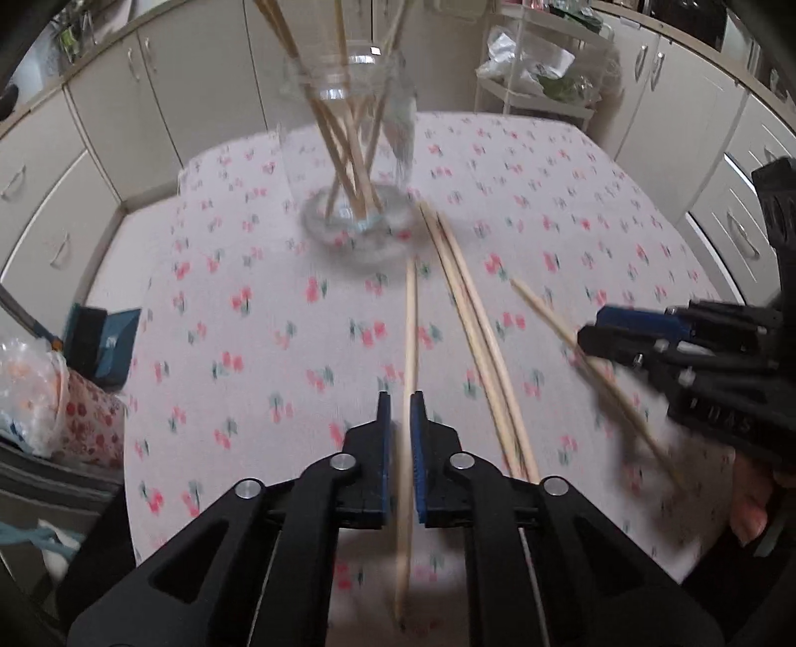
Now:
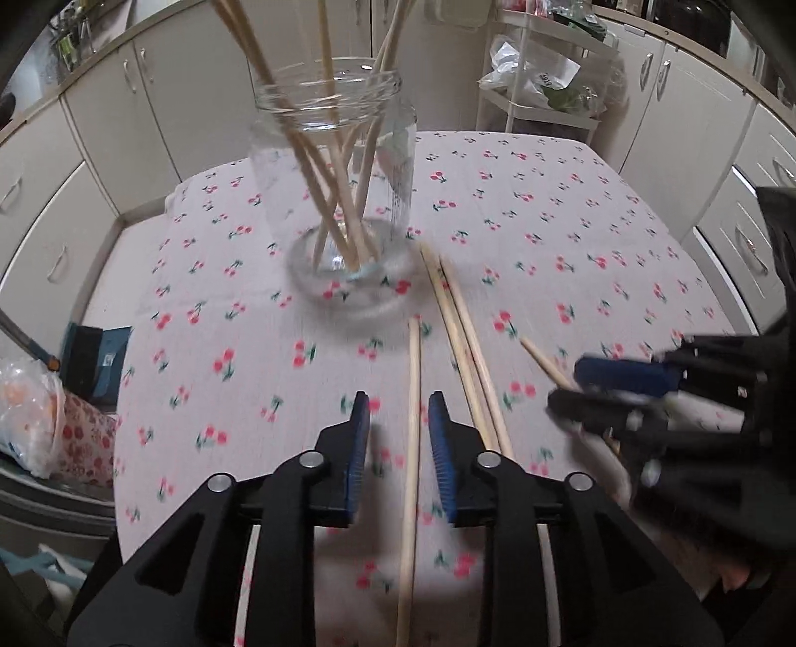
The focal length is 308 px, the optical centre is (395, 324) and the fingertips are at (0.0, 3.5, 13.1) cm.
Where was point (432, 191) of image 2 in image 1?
[430, 161]
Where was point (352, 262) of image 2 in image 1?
[360, 211]
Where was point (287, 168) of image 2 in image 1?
[305, 133]
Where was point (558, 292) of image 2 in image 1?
[544, 246]
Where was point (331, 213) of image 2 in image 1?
[343, 169]
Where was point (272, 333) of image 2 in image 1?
[288, 273]
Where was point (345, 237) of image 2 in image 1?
[354, 190]
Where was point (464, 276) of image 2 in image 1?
[459, 230]
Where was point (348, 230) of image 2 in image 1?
[357, 184]
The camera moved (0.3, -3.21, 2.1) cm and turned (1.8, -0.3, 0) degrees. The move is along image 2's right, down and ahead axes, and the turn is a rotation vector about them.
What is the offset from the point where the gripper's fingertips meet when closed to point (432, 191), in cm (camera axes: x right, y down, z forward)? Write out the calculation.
Same point in image 1: (430, 161)
Lens distortion: too large to triangulate
Depth by eye ~ 24.5 cm
Right of the camera ~ 3.2 cm
Down from the camera ~ -11.4 cm
Offset = (right, down, depth) - fingertips = (3.2, -11.4, 24.5) - (0.0, 3.5, 13.1) = (3.2, -14.9, 11.4) cm
Would closing now pinch that exact spot? no
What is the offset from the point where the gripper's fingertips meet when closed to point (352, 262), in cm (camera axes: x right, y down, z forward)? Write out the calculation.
Same point in image 1: (360, 211)
Lens distortion: too large to triangulate
Depth by eye ~ 18.0 cm
Right of the camera = (x - centre x) * depth / focal length = (352 - 395) * 18.0 / 308 = -2.5 cm
Down from the camera = (y - centre y) * depth / focal length = (262 - 324) * 18.0 / 308 = -3.6 cm
Offset = (right, down, depth) - fingertips = (-2.5, -3.6, 18.0) - (0.0, 3.5, 13.1) = (-2.5, -7.1, 4.9) cm
Would closing now pinch that exact spot? no
